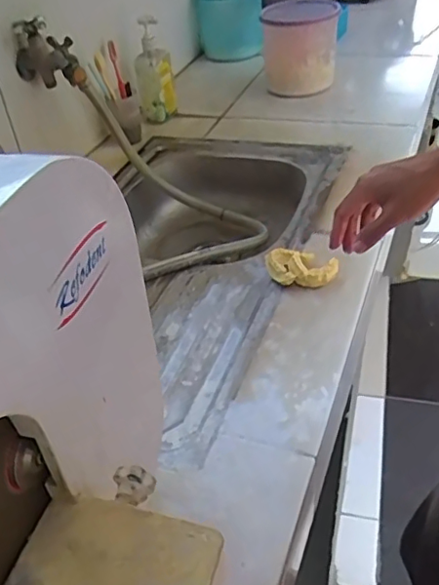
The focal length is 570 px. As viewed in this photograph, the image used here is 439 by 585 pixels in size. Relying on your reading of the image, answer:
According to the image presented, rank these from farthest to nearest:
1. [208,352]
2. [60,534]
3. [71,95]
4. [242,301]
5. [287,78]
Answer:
[287,78] > [71,95] > [242,301] > [208,352] > [60,534]

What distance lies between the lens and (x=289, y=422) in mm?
602

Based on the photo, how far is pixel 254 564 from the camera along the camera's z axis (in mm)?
483

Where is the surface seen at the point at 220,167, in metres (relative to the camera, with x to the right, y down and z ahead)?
(0.002, -0.242, 1.141)

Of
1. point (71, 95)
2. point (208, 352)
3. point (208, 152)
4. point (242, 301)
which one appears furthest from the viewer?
point (208, 152)

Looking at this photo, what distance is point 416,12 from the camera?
6.441 feet

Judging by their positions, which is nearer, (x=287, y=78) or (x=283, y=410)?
(x=283, y=410)

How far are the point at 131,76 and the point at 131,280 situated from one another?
92.4 cm

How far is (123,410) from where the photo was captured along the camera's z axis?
1.335 ft

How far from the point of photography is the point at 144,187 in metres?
1.103

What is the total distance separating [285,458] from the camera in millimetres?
566

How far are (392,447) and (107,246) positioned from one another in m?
1.377

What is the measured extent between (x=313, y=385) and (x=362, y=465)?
0.977m

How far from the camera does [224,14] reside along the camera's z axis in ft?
4.869

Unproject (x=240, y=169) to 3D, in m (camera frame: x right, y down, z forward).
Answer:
(0.040, -0.236, 1.136)

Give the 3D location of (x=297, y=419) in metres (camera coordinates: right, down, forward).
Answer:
(0.083, 0.137, 0.605)

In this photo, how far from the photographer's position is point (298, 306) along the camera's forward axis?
74.6cm

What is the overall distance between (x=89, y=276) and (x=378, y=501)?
1291 millimetres

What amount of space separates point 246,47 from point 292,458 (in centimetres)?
121.7

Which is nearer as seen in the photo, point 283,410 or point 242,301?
point 283,410

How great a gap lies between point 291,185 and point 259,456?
0.675m

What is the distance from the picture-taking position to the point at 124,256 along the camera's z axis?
1.261 feet

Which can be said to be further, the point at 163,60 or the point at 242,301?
the point at 163,60
